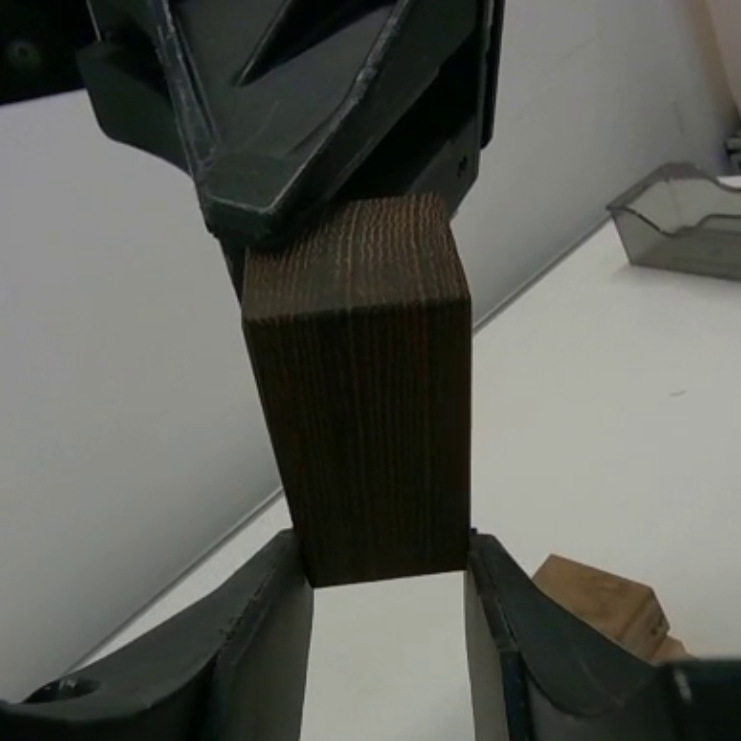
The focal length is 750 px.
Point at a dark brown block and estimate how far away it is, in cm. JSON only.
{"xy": [357, 314], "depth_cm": 9.6}
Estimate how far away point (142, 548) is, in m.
0.719
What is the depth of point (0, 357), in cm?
61.8
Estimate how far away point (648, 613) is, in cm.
32.5
